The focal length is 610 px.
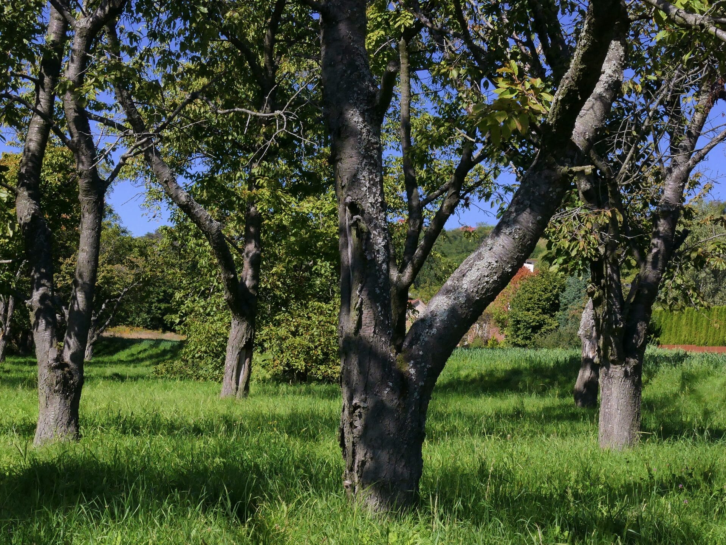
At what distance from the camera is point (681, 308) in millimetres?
7306

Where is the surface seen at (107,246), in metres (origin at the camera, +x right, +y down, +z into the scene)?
(-13.36, -1.37, 32.25)

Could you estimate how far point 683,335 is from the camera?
4033cm

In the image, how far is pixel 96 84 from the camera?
5560 mm

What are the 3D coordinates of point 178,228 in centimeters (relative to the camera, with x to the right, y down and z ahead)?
(-587, -141, 1961)

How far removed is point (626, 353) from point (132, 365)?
28.6 m

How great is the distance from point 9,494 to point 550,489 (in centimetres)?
342

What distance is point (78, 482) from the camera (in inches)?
155

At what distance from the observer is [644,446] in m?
6.06

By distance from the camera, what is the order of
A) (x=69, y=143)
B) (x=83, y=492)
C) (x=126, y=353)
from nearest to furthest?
(x=83, y=492) → (x=69, y=143) → (x=126, y=353)

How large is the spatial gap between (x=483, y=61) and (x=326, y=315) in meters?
12.1

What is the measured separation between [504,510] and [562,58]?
11.3ft

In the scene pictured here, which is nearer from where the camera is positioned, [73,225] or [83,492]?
[83,492]

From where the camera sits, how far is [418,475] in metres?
3.13

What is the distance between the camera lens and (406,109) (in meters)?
6.13

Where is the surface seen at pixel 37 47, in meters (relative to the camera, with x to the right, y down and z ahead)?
(-3.21, -2.23, 6.11)

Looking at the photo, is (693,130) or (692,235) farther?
(692,235)

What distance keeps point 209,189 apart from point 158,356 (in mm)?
26064

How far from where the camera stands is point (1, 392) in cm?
1039

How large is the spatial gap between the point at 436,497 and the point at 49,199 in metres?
8.39

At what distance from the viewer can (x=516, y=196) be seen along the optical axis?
3.16 m

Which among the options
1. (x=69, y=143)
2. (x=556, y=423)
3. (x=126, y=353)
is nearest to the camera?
(x=69, y=143)

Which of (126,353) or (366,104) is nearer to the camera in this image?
(366,104)
